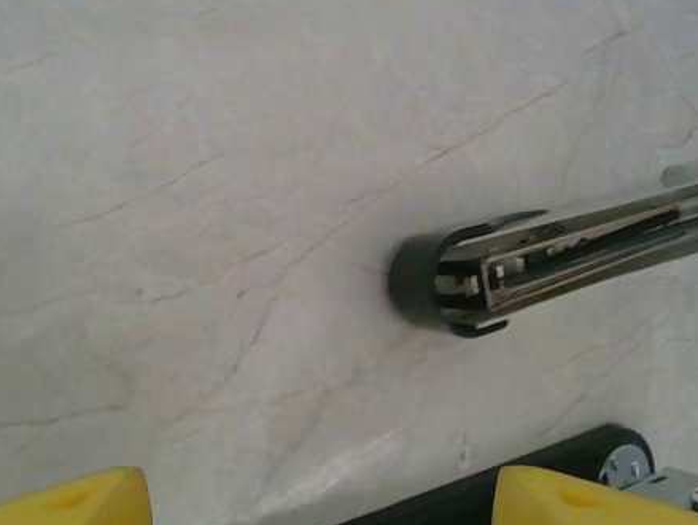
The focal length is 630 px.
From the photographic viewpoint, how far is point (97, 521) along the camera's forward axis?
0.071m

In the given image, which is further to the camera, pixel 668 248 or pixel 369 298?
pixel 668 248

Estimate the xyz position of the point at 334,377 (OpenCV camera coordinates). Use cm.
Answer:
(-0.4, 3.1, 16.7)

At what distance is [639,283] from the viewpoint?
0.238 meters

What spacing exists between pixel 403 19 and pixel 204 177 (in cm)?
7.7

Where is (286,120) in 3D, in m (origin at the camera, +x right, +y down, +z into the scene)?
(-0.016, -0.036, 0.160)

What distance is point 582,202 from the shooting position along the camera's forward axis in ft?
0.721

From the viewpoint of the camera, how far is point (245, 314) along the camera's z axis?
15.4 cm

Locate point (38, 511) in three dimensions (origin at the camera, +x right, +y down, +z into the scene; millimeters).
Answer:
(-37, 30, 73)

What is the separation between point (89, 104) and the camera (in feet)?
0.439

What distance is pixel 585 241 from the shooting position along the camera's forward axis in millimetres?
182

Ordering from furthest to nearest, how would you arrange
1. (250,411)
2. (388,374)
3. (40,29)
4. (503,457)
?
(503,457)
(388,374)
(250,411)
(40,29)

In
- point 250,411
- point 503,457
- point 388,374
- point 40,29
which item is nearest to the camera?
point 40,29

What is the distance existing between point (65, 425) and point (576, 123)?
0.184 metres

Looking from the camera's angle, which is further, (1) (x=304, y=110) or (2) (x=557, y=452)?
(2) (x=557, y=452)

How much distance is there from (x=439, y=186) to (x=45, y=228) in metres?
0.108

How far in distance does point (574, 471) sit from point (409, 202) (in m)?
0.106

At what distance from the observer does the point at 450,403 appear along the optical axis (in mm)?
189

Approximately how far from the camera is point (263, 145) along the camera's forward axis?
156 millimetres

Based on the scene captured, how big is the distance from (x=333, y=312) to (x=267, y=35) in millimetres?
73

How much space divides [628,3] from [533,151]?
77 millimetres

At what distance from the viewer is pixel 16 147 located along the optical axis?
126 millimetres

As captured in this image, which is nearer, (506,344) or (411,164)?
(411,164)
